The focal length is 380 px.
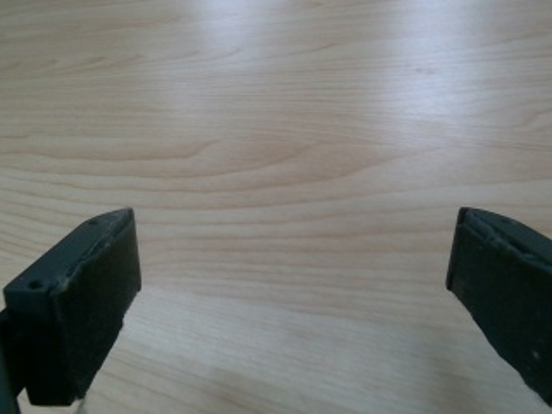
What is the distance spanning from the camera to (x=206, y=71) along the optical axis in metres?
0.249

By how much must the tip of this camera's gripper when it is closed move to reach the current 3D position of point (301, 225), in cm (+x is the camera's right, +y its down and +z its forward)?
(0.5, 0.1, 3.9)

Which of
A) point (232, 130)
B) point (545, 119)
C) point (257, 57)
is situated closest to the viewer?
point (545, 119)

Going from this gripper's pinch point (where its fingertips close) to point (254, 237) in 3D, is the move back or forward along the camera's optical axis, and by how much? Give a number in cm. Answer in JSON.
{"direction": "forward", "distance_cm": 4.0}

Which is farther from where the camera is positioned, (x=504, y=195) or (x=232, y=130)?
(x=232, y=130)

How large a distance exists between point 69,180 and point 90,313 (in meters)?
0.154

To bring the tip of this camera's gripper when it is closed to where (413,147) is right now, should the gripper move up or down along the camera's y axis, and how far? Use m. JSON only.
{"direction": "up", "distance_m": 0.033}

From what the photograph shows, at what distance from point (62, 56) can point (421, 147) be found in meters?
0.303

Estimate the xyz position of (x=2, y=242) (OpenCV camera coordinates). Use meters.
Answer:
(-0.133, 0.017, 0.177)

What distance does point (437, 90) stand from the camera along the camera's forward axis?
0.192 metres

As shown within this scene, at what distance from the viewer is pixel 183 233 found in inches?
6.31

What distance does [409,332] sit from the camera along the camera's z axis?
118mm

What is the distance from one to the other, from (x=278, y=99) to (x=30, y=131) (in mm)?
166

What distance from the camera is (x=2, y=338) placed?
2.31 inches

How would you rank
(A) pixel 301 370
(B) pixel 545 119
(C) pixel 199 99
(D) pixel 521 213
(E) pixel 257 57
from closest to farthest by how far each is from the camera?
(A) pixel 301 370 < (D) pixel 521 213 < (B) pixel 545 119 < (C) pixel 199 99 < (E) pixel 257 57

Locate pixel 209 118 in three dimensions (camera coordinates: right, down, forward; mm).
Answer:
(-38, -51, 212)

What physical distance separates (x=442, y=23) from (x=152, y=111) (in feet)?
0.613

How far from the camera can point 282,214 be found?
15.7 centimetres

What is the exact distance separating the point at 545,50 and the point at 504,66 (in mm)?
24

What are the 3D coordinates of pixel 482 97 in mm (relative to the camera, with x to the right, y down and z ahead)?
(99, -53, 183)

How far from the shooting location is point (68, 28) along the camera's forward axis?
352mm

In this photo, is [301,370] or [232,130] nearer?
[301,370]

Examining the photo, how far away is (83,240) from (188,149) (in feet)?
0.415

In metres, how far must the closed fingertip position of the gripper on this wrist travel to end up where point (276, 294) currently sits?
0.033

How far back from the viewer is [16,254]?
0.557 ft

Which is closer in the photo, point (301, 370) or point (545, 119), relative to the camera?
point (301, 370)

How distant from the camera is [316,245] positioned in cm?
14.5
